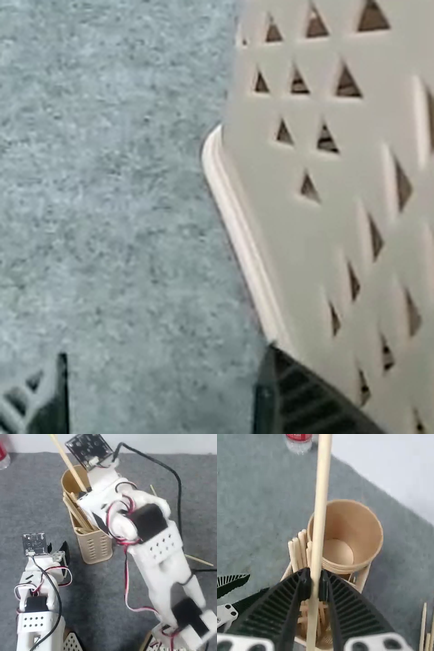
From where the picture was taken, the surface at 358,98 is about 135 millimeters away.
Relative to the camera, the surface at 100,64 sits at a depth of 221 millimeters.
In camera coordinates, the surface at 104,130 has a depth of 211 millimeters.
